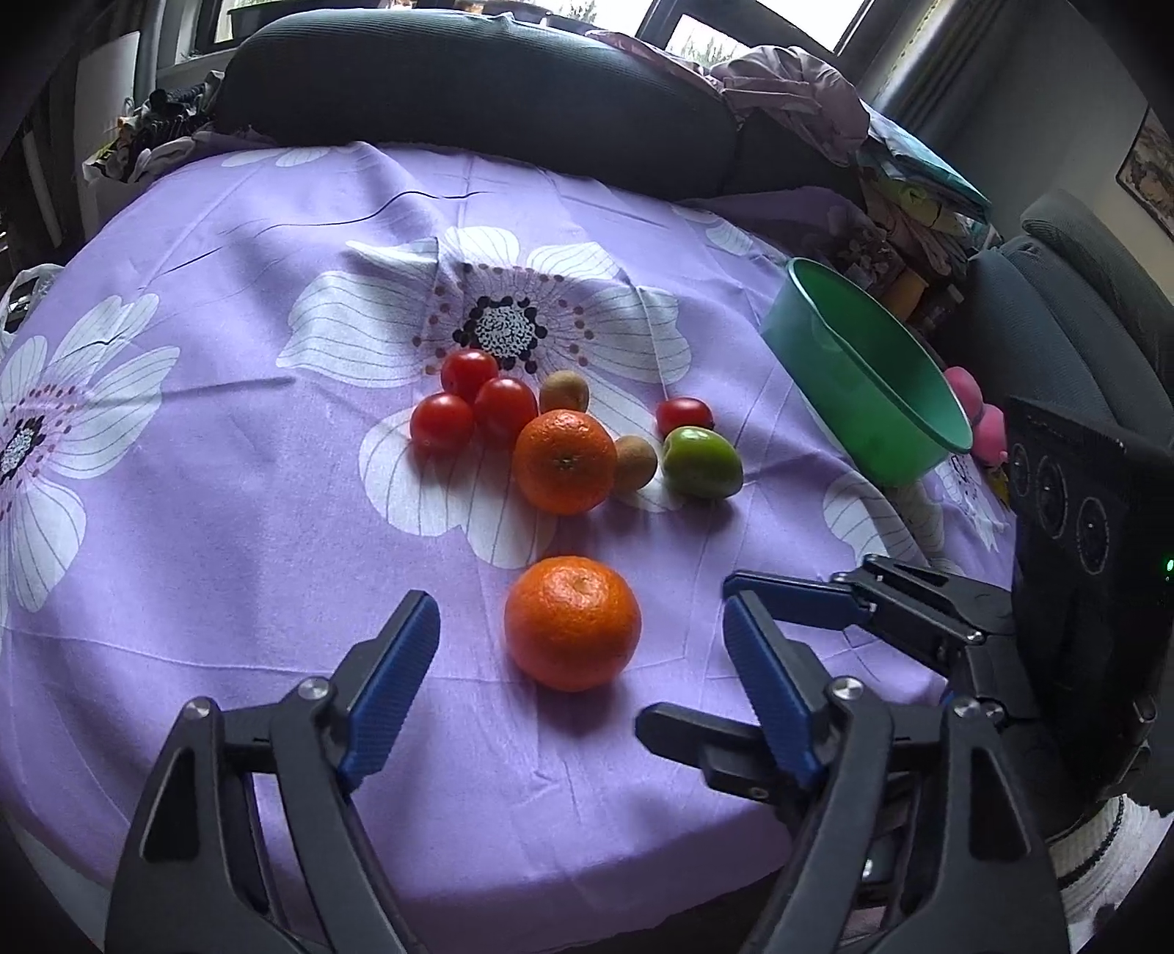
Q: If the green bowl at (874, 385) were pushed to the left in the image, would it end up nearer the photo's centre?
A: Yes
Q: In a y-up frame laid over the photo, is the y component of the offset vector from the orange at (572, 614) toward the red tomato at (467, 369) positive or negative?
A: Positive
